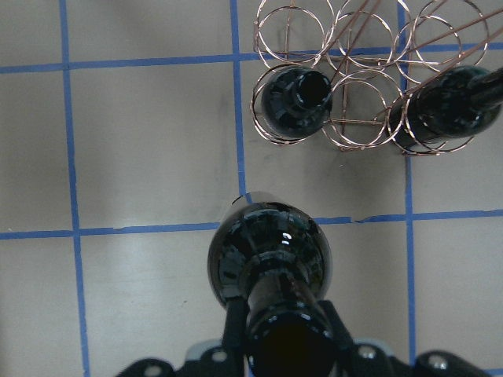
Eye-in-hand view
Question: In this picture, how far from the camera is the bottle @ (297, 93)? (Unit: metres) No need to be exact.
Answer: The bottle @ (297, 93) sits about 0.27 metres away.

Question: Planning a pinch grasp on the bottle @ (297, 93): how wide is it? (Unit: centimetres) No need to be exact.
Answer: Somewhere near 7 centimetres.

